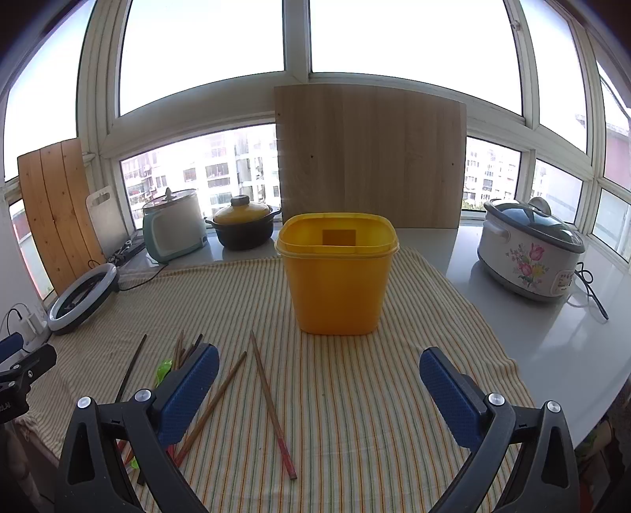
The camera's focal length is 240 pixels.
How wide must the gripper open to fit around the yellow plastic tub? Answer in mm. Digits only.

121

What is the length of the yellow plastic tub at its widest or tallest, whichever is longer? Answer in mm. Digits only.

173

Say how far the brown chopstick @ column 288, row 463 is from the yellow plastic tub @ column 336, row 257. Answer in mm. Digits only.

219

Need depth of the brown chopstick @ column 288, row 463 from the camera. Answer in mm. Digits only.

182

